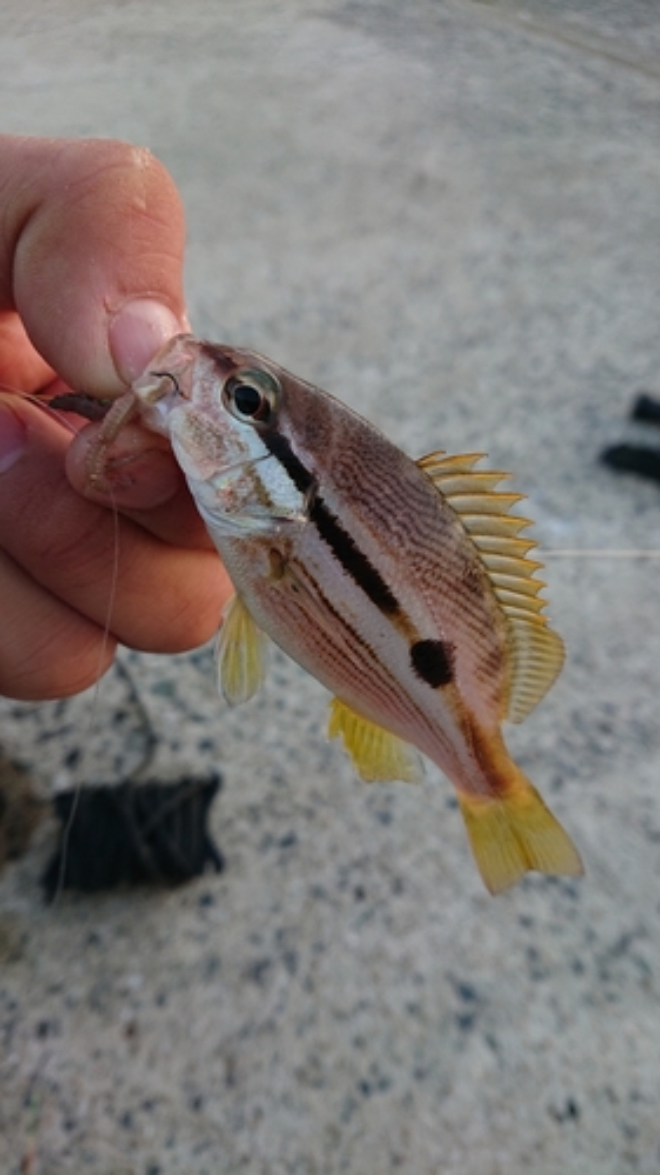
please estimate depth for the black object on ground at (132, 835)
Give it in cm. Return JSON.
Answer:
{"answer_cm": 71.6}
Estimate the camera's range to the point at (36, 511). Give it in cm. Return JSON.
Answer:
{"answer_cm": 63.3}
What's the distance from my viewpoint to the point at (170, 217) (cm)? Return JSON.
Answer:
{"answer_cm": 58.8}
From the camera, how far is the point at (501, 844) (cm)? Return JSON.
Answer:
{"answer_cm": 55.1}
From this vantage point, how far off is the point at (128, 179) (cm)? Return JSON.
Answer:
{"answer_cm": 58.4}
